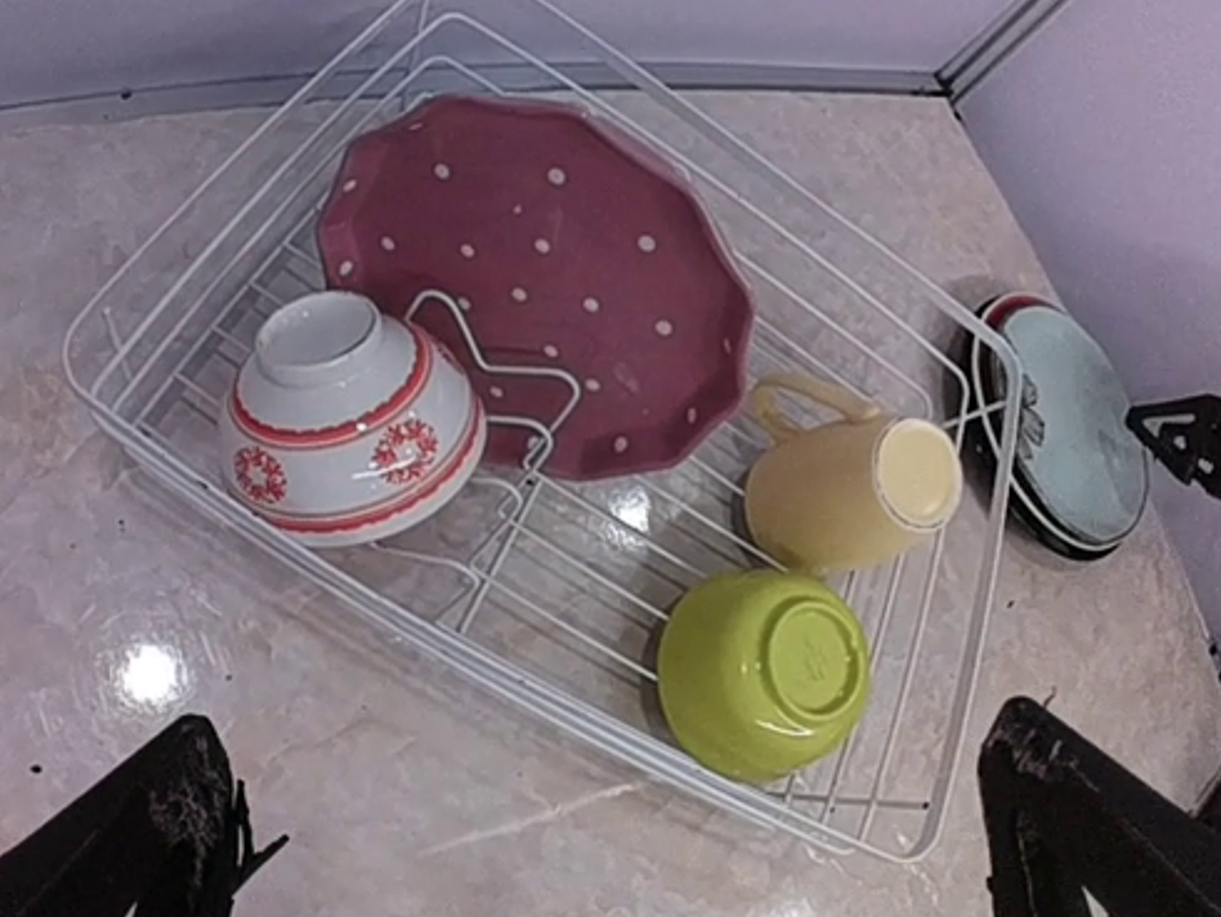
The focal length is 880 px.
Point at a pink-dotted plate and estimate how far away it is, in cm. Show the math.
Location: (581, 260)
Edges: (384, 127), (722, 418)
Span in pixels = √((722 - 384)² + (418 - 127)²) = 446 px
True span ≈ 18.4 cm
Distance = focal length · true span / span in pixels = 880 · 18.4 / 446 = 36.3 cm
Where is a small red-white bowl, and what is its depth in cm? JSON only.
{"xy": [350, 417], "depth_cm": 30.3}
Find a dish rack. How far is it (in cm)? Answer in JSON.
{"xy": [544, 584], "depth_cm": 42.4}
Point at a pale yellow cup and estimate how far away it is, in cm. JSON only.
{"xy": [858, 489], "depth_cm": 39.4}
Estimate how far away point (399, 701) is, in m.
0.369
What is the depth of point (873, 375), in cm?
59.1
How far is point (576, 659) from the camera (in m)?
0.412
